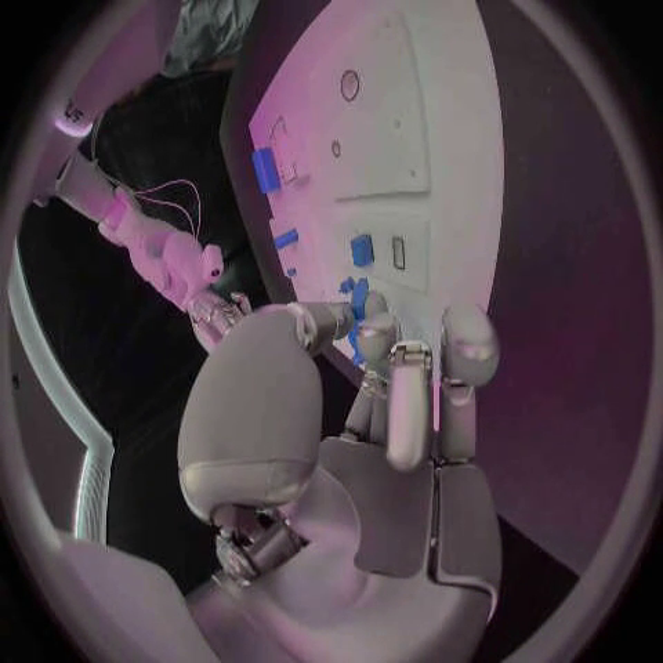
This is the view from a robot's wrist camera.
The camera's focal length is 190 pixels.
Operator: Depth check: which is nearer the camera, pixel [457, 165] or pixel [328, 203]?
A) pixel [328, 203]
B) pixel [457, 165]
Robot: B
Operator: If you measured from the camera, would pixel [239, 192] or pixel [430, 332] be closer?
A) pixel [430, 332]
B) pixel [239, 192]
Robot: A
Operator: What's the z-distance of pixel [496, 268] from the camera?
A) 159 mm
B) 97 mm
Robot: B
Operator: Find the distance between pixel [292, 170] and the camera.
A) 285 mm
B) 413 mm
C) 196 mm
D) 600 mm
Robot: C
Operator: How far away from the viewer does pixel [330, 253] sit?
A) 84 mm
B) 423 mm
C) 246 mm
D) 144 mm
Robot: C
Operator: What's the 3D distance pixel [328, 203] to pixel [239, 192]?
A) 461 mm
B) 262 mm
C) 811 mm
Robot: A
